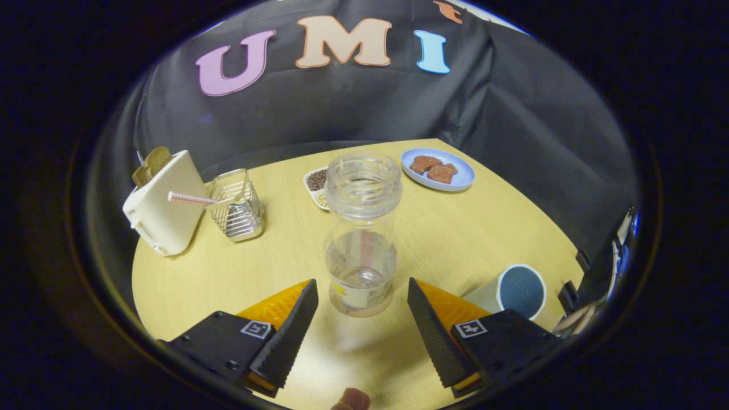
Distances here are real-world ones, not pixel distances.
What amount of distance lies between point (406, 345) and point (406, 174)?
1.307ft

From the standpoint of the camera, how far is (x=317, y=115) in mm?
530

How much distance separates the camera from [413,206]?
13.78 inches

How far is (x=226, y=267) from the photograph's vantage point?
20.9cm

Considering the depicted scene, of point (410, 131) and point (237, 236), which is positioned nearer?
point (237, 236)

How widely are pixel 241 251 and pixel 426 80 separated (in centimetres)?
87.0

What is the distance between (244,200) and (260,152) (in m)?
0.427

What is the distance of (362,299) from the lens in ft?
0.521

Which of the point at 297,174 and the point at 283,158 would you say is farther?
the point at 283,158

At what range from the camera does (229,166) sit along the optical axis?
0.497m

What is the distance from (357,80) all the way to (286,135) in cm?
32.9

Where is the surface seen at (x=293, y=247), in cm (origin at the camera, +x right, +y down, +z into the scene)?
(-11.2, 5.9, 25.6)

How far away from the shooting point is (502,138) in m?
0.712

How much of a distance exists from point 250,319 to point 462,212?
1.251 feet

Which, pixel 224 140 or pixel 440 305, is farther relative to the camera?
pixel 224 140

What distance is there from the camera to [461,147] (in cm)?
80.8

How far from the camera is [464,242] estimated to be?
0.288m

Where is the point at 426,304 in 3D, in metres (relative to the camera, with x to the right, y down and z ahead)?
(0.036, 0.067, 0.101)

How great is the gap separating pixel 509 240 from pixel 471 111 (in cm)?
78.4

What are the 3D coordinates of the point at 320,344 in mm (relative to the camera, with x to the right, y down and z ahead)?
(-56, 173, 155)

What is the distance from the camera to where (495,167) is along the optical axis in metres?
0.820

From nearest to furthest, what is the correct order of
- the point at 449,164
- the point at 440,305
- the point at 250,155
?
1. the point at 440,305
2. the point at 449,164
3. the point at 250,155

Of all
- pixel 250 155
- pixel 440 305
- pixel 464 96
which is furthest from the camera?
pixel 464 96
